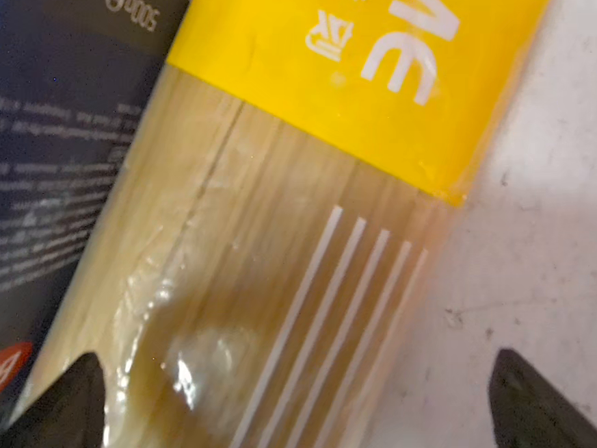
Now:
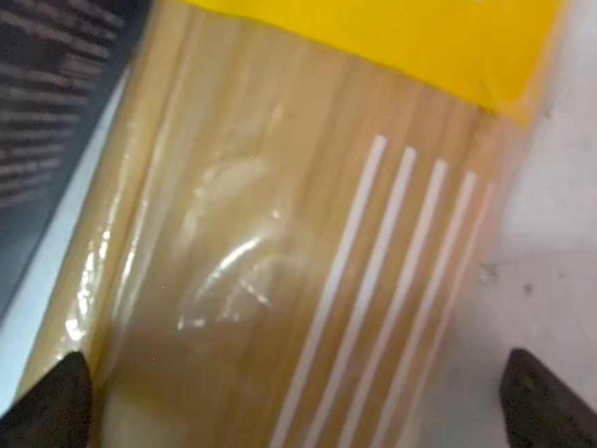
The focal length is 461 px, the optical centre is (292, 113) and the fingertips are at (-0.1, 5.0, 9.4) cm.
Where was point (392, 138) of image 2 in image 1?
[347, 209]
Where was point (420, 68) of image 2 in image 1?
[373, 155]
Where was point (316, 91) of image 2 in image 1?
[287, 162]
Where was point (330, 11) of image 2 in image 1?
[304, 103]
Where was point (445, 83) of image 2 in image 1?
[392, 169]
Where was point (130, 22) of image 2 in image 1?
[147, 99]
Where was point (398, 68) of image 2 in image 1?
[355, 154]
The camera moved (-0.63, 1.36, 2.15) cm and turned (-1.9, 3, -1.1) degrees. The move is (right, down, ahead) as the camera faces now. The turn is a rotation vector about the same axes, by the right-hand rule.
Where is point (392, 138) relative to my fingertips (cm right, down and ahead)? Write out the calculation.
Match in image 1: (347, 209)
Lens distortion: small, but non-square pixels can throw off triangulation
Depth by eye: about 7.9 cm
Right of the camera = (x - centre x) * depth / focal length = (392 - 292) * 7.9 / 461 = 1.7 cm
Down from the camera = (y - centre y) * depth / focal length = (138 - 113) * 7.9 / 461 = 0.4 cm
From the fingertips = (right, down, depth) - fingertips = (1.7, 0.4, 7.9) - (-0.1, 5.0, 9.4) = (1.8, -4.6, -1.5) cm
Would the fingertips close on that exact spot? no
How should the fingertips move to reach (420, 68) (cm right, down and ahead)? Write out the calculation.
Match in image 1: (373, 155)
Lens distortion: small, but non-square pixels can throw off triangulation
Depth by eye: about 7.9 cm
Right of the camera = (x - centre x) * depth / focal length = (420 - 292) * 7.9 / 461 = 2.2 cm
Down from the camera = (y - centre y) * depth / focal length = (68 - 113) * 7.9 / 461 = -0.8 cm
From the fingertips = (right, down, depth) - fingertips = (2.2, -0.8, 7.9) - (-0.1, 5.0, 9.4) = (2.3, -5.8, -1.5) cm
Would the fingertips close on that exact spot? no
